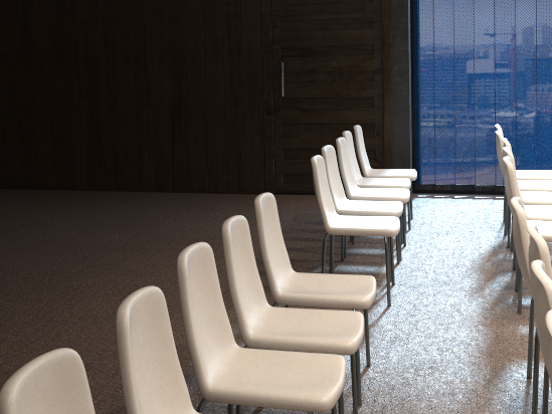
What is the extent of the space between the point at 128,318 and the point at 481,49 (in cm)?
770

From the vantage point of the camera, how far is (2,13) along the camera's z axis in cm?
1021

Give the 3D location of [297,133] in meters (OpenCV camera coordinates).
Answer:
(0.23, -0.82, 9.79)

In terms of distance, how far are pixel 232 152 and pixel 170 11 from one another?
5.74 feet

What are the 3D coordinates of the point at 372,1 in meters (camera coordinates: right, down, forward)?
(1.03, -2.19, 9.37)

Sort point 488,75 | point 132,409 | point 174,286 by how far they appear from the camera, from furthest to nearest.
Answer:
point 488,75, point 174,286, point 132,409

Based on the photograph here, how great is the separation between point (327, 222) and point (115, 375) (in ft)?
5.94

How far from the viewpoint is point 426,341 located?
499 centimetres

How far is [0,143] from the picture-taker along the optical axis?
10.5 metres

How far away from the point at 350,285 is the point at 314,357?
1.07 meters

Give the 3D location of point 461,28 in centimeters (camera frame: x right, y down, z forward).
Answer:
(195, -189, 941)

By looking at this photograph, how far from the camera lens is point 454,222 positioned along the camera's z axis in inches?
325

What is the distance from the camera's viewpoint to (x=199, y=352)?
119 inches

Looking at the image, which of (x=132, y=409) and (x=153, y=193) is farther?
(x=153, y=193)

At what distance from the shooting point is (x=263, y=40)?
9631 mm

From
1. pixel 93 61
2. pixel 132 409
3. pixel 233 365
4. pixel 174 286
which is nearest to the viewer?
pixel 132 409

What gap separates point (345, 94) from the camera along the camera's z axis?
377 inches

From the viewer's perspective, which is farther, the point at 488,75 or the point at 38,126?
the point at 38,126

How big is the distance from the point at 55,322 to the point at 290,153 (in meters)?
4.94

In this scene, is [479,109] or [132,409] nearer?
[132,409]

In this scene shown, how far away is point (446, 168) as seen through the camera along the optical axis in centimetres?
972

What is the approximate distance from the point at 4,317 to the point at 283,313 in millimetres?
2300

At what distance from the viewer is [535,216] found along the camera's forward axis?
5984 mm
